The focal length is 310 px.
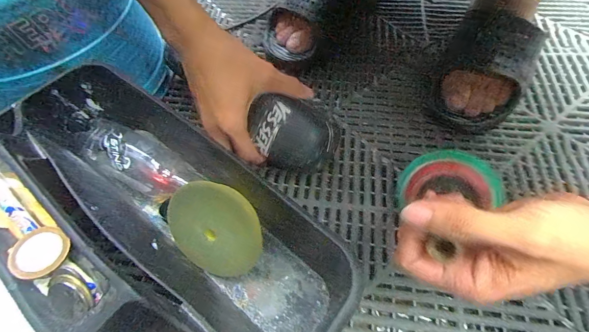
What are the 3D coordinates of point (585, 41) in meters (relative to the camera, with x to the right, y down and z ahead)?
(0.445, -0.191, 0.480)

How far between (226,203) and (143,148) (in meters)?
0.17

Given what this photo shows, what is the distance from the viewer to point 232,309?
0.998 feet

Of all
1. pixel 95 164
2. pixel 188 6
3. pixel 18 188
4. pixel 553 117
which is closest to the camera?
pixel 18 188

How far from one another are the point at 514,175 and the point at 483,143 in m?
0.05

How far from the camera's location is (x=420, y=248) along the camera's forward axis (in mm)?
205

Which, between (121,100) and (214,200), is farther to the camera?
(121,100)

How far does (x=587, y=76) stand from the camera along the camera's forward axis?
0.45 m

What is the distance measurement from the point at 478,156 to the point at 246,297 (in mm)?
325

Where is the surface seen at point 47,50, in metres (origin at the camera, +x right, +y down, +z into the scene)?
(-0.250, -0.117, 0.312)

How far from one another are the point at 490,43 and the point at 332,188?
0.876 ft

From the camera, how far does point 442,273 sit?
0.659 feet

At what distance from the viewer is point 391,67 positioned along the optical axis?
47.5 cm

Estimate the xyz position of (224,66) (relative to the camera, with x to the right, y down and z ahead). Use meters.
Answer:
(-0.066, -0.093, 0.289)

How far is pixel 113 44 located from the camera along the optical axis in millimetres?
357

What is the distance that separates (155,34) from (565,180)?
0.55 m

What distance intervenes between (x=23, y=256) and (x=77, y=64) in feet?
0.81

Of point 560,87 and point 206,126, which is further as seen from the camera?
point 560,87

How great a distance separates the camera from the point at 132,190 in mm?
372

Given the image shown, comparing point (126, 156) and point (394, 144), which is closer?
point (126, 156)

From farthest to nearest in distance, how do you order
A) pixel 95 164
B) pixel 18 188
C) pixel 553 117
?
pixel 553 117
pixel 95 164
pixel 18 188

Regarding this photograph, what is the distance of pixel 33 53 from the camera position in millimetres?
307

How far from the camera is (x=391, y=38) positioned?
504 millimetres
